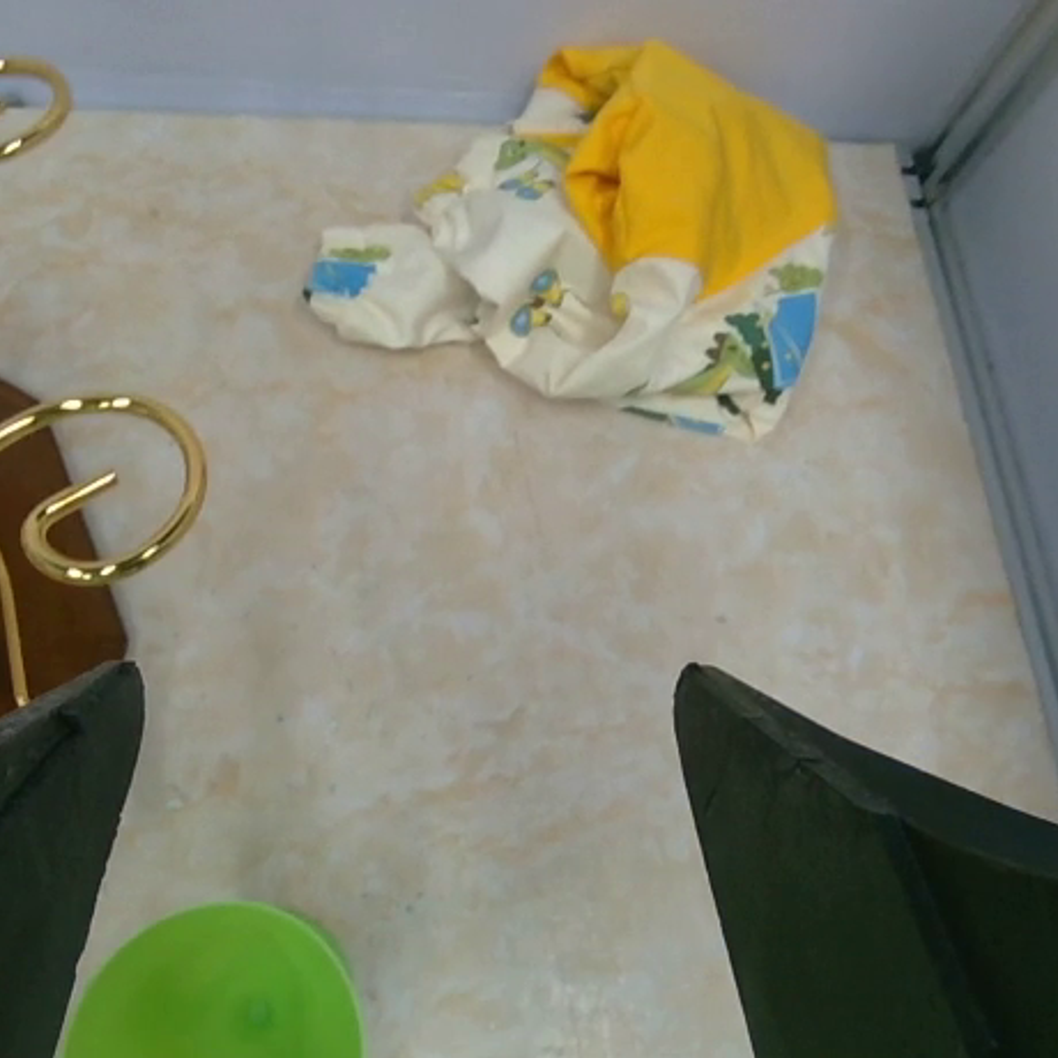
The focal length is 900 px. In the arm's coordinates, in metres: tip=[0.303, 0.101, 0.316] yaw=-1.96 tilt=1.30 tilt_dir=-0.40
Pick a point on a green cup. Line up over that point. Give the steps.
Green cup: pixel (215, 1013)
Where the gripper would land: (386, 866)
Offset right in the picture ≈ -0.054 m
Offset up in the picture ≈ -0.057 m
Picture right, in the arm's axes = (cos(yaw), sin(yaw)) = (cos(-1.96), sin(-1.96)) = (-0.379, -0.925)
Picture up, in the arm's axes = (-sin(yaw), cos(yaw)) = (0.925, -0.379)
Move = offset right × picture right + offset up × picture up = -0.054 × (-0.379, -0.925) + (-0.057) × (0.925, -0.379) = (-0.032, 0.072) m
Target = tip + move = (0.303, 0.101) + (-0.032, 0.072) = (0.271, 0.173) m
Length of the move = √((-0.032)² + 0.072²) = 0.079 m
Lined up before the move (within 0.02 m)? 0.079 ≥ 0.02, so no
